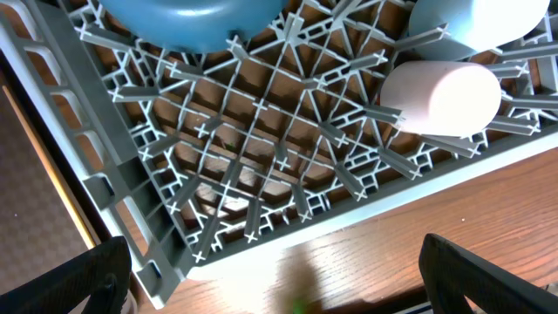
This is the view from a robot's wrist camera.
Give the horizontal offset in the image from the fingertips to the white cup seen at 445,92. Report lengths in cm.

13.0 cm right, approximately.

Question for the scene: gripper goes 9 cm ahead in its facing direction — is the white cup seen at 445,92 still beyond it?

yes

